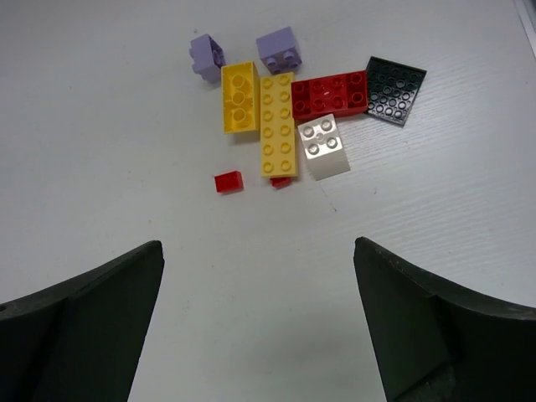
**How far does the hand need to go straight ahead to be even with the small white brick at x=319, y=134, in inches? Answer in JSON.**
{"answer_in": 5.6}

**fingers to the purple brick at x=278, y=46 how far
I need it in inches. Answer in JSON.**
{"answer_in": 7.8}

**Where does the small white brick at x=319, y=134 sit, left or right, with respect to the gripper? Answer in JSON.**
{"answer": "right"}

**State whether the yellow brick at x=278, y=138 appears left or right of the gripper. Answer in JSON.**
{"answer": "right"}

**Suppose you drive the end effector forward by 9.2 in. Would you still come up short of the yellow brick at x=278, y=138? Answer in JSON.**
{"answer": false}

